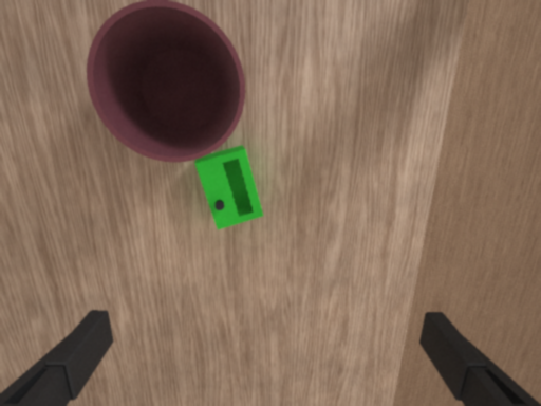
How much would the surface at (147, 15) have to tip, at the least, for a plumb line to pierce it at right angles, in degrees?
88 deg

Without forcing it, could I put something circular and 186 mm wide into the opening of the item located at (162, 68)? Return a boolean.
False

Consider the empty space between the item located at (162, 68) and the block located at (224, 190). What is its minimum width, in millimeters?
20 mm

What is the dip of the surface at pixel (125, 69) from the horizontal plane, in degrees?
84 deg

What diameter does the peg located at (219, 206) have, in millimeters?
9 mm

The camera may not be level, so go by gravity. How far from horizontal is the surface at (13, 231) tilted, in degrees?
0 deg

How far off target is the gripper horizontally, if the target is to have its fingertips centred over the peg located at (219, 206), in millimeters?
23 mm

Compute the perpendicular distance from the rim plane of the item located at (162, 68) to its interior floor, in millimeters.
93 mm

